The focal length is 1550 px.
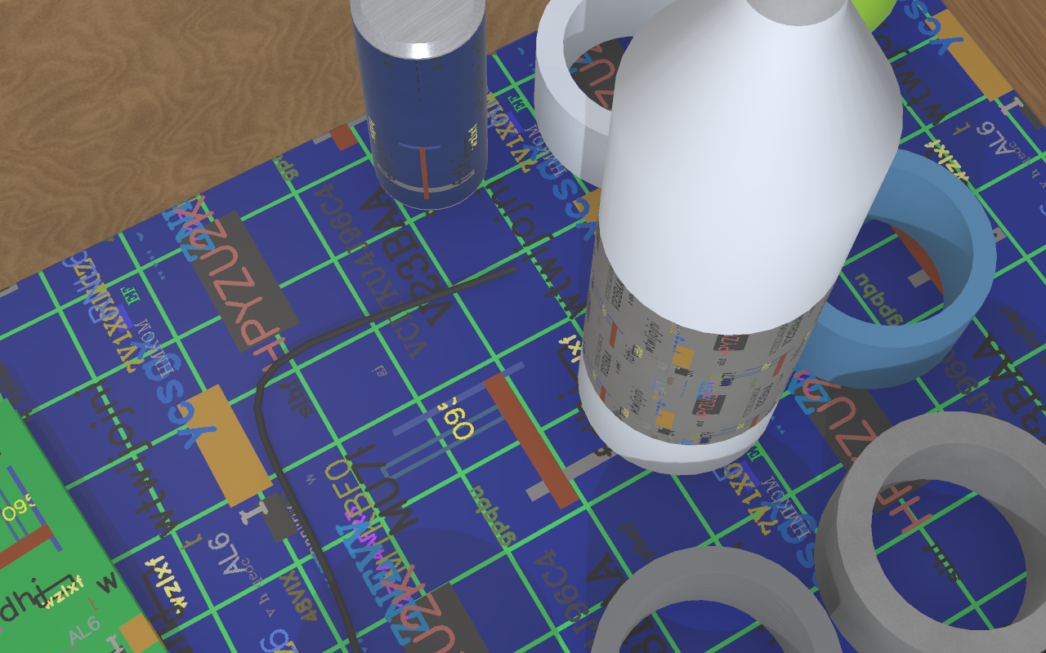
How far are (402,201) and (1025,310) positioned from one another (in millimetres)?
287

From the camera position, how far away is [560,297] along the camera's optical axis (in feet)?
2.29

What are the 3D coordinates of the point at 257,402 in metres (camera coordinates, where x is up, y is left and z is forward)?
(-0.033, 0.116, 0.673)

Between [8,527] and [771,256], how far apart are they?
0.35 metres

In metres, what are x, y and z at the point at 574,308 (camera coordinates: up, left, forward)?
(0.008, -0.023, 0.697)

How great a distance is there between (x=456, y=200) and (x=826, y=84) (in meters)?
0.30

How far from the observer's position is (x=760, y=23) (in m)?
0.41

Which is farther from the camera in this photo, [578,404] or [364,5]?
[578,404]

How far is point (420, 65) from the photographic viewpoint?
600mm

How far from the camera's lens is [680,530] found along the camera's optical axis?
657 millimetres

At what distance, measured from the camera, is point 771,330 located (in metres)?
0.53

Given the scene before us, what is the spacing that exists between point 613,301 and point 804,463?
0.16 m

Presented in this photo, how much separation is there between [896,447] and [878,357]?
0.04 metres

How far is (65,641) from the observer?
619 mm

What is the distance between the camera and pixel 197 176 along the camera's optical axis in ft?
4.14

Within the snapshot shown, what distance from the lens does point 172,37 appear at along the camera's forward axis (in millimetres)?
1092

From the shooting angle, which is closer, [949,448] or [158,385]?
[949,448]

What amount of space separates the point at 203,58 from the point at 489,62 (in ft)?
1.47

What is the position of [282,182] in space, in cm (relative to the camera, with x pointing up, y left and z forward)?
(6.7, 11.2, 72.0)

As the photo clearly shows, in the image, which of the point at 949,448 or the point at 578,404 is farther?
the point at 578,404

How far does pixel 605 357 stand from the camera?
23.55 inches
